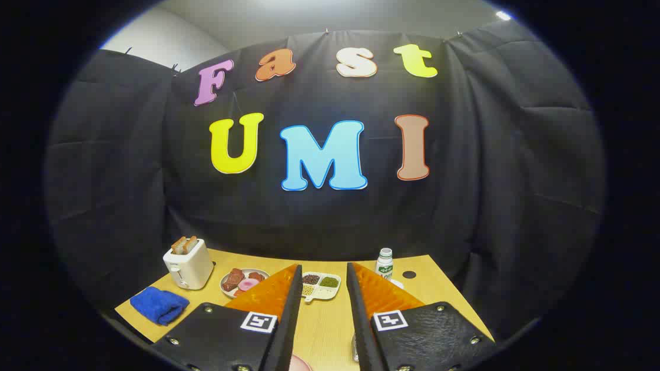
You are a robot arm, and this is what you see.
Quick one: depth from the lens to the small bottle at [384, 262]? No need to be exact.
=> Approx. 52 centimeters.
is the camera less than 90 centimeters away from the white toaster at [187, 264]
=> Yep.
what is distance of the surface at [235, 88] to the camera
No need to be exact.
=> Approx. 70 centimeters.
